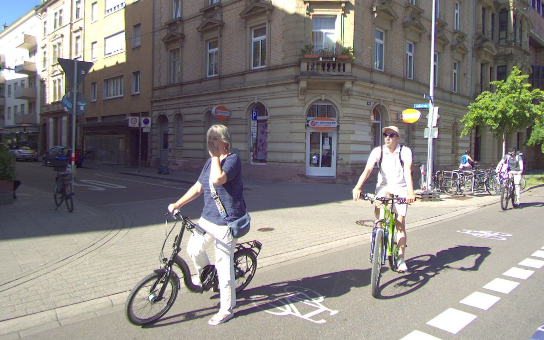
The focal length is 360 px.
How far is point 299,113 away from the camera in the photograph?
1610cm

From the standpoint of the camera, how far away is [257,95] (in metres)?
17.6

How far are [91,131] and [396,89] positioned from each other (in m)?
25.4

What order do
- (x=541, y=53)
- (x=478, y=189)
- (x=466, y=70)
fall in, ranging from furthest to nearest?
(x=541, y=53) → (x=466, y=70) → (x=478, y=189)

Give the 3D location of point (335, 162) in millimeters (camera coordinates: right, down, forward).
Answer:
(2918, -333, 16640)

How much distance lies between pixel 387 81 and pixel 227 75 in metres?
8.20

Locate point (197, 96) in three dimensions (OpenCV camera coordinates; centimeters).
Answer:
(-429, -411, 2041)

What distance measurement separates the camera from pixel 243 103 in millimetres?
18175

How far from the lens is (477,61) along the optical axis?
24.9 m

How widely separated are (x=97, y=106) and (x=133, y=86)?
5480mm

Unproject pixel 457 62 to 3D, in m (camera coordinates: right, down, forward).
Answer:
(12.35, -6.90, 23.86)

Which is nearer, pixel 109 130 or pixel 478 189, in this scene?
pixel 478 189

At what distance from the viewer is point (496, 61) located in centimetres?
2709

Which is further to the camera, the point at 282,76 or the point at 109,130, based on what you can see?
the point at 109,130

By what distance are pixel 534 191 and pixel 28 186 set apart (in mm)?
21216

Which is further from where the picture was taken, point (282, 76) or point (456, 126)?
point (456, 126)

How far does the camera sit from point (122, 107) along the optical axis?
85.6ft

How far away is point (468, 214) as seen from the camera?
31.8ft

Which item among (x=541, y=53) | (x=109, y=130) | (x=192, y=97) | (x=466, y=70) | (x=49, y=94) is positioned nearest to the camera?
(x=192, y=97)

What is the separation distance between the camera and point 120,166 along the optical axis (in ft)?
80.9

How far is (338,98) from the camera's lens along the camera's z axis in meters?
16.1

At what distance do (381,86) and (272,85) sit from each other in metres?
5.21

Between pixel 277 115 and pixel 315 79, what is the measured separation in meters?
2.53
